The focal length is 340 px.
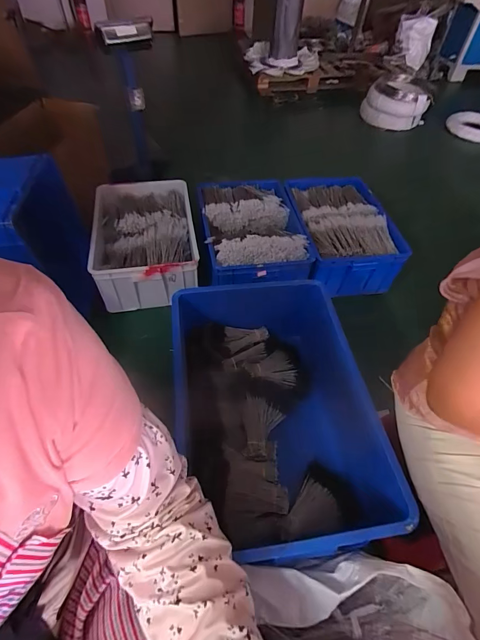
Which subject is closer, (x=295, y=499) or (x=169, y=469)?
(x=169, y=469)

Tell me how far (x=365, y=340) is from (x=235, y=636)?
1142 millimetres

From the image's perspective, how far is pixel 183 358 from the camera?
2.979ft

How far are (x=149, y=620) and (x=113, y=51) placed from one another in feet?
6.316

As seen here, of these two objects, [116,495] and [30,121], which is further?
[30,121]

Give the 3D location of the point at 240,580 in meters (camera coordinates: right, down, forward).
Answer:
(0.001, 0.226, 0.296)

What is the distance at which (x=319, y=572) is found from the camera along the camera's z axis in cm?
57.2

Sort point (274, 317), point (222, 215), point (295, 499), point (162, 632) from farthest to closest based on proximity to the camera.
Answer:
1. point (222, 215)
2. point (274, 317)
3. point (295, 499)
4. point (162, 632)

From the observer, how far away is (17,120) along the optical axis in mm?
1577

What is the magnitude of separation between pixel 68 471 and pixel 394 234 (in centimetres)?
154.7

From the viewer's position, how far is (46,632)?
361mm

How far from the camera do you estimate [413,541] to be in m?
0.801

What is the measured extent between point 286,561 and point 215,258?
1003 millimetres

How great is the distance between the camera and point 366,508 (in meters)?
0.729

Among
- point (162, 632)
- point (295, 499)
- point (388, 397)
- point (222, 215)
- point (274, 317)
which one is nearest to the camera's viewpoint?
point (162, 632)

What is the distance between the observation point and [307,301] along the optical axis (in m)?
0.980

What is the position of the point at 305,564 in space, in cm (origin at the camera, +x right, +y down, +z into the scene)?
(11.6, 43.3, 60.6)

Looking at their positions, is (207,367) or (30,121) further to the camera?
(30,121)

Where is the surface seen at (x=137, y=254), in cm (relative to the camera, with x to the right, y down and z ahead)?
(-43.9, -28.0, 146.2)

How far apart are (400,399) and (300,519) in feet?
1.112

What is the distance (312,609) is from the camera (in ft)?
1.780

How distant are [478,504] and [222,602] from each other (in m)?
0.464

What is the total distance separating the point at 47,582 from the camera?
363mm
